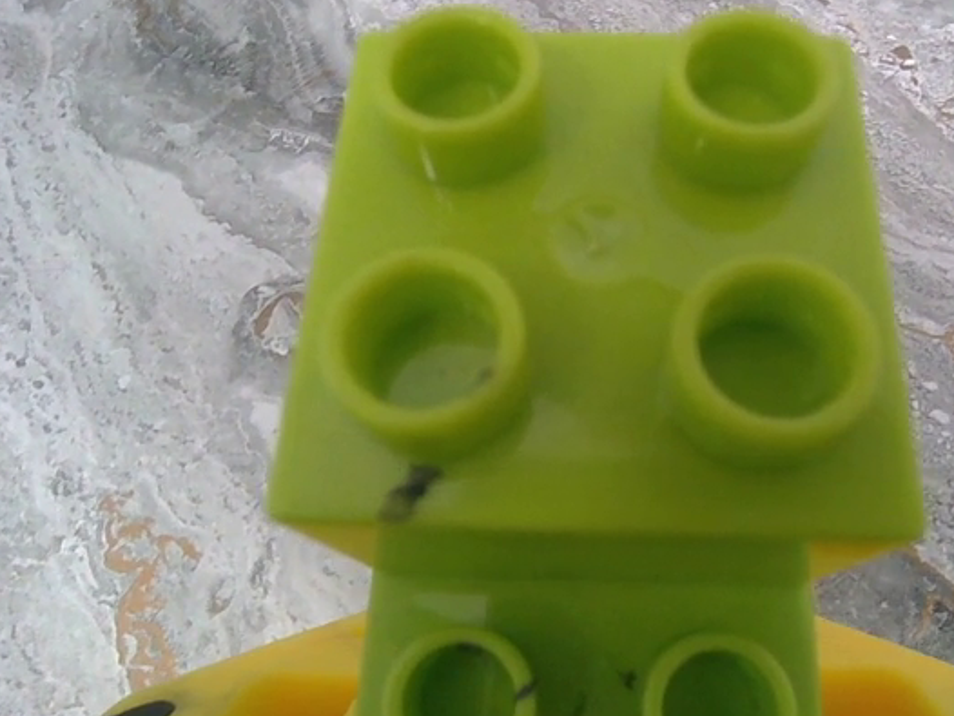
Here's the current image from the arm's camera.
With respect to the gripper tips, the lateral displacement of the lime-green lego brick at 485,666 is 6mm to the left.
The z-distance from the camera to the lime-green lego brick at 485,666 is 46mm.
